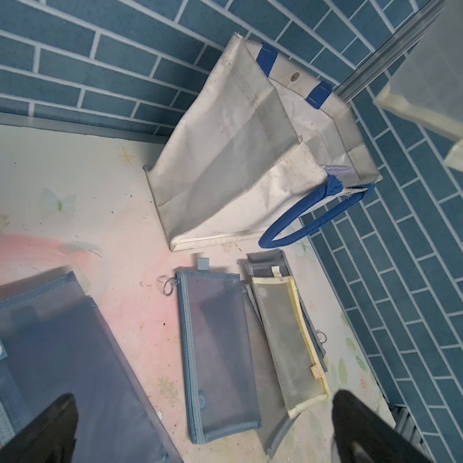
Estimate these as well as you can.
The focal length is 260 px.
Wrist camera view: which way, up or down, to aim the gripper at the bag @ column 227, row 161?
Up.
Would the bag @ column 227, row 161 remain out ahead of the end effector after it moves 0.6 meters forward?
No.
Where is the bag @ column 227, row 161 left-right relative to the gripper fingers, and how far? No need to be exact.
Right: 0.03 meters.
